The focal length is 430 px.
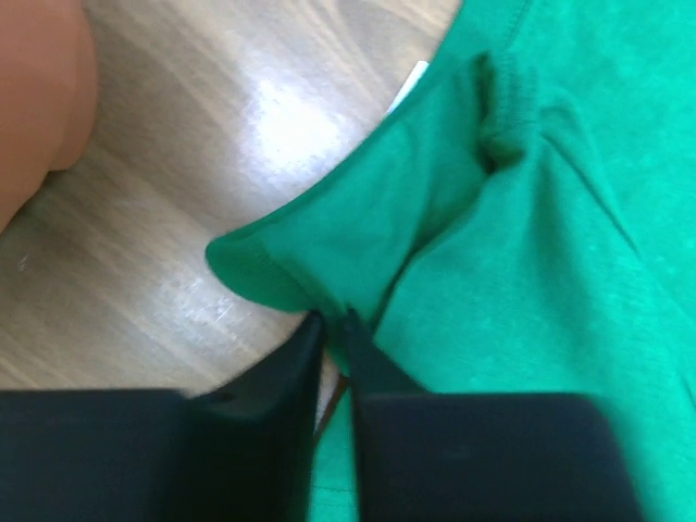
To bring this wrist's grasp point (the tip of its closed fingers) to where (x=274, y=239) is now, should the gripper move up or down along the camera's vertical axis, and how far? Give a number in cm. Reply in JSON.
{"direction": "up", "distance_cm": 2.8}

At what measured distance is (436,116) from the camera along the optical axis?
0.485ft

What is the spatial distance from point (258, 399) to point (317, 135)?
10.0 centimetres

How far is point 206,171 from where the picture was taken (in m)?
0.145

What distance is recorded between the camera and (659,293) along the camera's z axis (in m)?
0.162

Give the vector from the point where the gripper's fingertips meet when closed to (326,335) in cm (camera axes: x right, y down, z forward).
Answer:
(0.0, 0.0, -3.2)

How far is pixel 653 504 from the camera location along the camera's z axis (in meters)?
0.170

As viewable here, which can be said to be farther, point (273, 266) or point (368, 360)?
point (273, 266)

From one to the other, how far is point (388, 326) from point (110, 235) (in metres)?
0.103

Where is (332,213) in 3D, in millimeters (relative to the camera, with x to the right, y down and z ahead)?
(-6, -18, 148)

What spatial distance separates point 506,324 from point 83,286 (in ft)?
0.502

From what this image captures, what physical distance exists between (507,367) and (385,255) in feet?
0.212

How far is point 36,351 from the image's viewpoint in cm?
14.8

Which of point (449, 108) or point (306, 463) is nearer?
point (306, 463)

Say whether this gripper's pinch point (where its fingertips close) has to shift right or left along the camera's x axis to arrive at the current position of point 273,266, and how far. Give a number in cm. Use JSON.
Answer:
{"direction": "left", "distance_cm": 2.0}

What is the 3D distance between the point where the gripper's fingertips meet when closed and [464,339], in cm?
5.1

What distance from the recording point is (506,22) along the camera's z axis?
5.71 inches

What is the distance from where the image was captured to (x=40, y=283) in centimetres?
14.6

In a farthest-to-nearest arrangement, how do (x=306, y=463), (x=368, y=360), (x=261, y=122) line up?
(x=261, y=122), (x=368, y=360), (x=306, y=463)

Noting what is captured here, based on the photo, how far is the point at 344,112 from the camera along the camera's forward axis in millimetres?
147

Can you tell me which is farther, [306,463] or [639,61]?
[639,61]

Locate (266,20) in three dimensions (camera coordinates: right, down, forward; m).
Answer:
(-0.028, -0.082, 0.141)

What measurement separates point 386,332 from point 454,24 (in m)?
0.110

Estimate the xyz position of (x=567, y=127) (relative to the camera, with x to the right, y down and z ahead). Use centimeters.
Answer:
(7.6, -4.9, 14.9)

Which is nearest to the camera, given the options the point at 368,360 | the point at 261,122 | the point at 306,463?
the point at 306,463

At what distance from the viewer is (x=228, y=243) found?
5.76 inches

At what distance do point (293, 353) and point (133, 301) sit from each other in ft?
0.260
